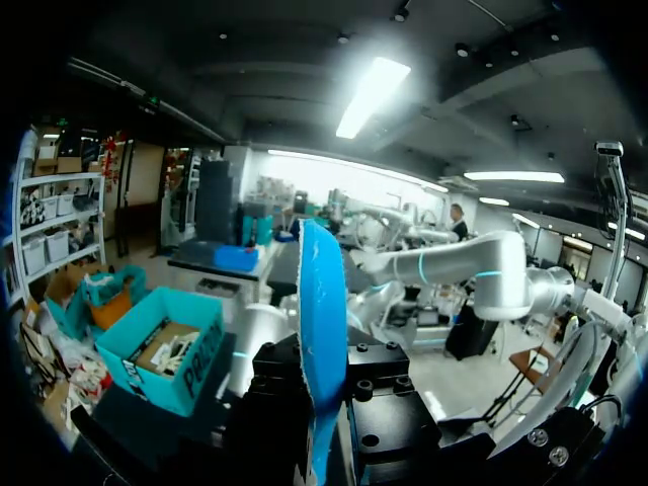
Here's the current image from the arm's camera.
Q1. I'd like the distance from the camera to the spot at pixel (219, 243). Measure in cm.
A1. 156.6 centimetres.

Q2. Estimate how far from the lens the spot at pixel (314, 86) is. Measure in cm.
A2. 249.8 centimetres.

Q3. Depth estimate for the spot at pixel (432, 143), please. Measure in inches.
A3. 141.0 inches.

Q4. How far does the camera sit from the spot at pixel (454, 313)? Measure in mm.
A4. 2012 millimetres.

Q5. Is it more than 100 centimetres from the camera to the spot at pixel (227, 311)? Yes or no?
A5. Yes.

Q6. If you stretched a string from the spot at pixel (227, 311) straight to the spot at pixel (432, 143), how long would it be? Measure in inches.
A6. 173.9 inches.

